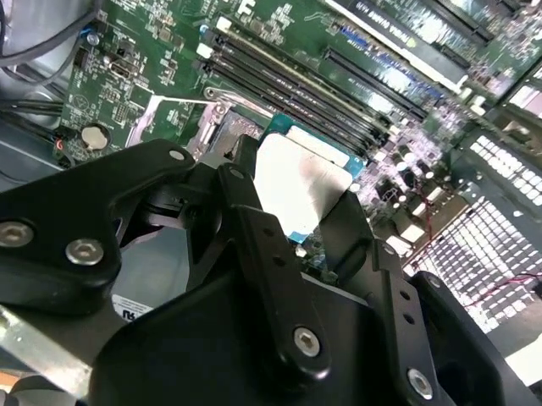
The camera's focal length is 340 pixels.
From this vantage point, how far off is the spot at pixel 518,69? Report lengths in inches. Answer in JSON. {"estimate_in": 9.4}
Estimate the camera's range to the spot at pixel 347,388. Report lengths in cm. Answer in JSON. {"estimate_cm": 6.6}
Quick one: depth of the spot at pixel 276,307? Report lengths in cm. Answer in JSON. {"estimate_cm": 6.7}
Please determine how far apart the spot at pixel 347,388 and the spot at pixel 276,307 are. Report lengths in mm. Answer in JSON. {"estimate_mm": 21}
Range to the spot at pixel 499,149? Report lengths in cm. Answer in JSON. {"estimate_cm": 23.0}
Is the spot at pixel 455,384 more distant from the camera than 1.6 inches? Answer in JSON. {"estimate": true}
